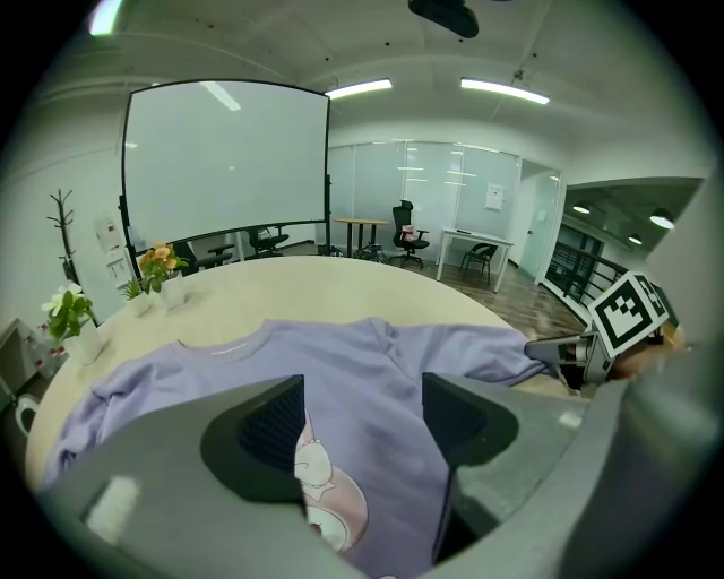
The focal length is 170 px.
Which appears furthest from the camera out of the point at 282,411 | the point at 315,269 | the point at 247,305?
the point at 315,269

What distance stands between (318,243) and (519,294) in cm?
448.0

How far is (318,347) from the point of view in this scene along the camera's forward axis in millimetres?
197

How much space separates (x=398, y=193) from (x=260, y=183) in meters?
3.01

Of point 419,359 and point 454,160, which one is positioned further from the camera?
point 454,160

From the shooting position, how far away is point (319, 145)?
87.2cm

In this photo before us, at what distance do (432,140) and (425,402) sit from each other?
3.96m

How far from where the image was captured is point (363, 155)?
3.02 m

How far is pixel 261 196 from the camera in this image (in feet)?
2.67

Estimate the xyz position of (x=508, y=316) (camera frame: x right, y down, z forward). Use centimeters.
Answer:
(166.4, 26.9, 161.7)

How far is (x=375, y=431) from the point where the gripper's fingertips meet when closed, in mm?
63

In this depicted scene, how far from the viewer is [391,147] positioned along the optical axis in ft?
9.08

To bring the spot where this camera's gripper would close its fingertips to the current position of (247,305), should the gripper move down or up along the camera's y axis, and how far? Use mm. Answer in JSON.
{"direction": "up", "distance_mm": 27}

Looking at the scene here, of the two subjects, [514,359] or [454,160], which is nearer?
[514,359]

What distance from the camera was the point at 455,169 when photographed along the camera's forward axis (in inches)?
99.97

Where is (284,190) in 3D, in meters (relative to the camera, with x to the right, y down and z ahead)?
(-0.476, -0.614, 0.881)

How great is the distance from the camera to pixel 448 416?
6.3 centimetres

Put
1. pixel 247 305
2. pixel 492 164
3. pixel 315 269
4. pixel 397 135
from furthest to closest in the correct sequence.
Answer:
pixel 397 135, pixel 492 164, pixel 315 269, pixel 247 305

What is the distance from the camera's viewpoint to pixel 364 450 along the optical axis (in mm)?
109

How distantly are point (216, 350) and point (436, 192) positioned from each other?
369.6 cm

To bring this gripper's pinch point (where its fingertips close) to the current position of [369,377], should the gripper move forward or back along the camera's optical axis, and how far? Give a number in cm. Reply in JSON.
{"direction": "forward", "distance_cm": 5.2}

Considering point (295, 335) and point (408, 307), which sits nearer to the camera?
point (295, 335)

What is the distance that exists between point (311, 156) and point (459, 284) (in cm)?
242.1

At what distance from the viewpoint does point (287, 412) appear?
0.218 ft

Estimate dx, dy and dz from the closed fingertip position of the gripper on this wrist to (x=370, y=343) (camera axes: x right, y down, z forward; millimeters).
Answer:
(0, 9, 96)

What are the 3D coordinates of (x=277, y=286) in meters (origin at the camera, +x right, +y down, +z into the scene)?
(-0.207, -0.015, 0.384)

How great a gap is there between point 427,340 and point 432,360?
0.108 ft
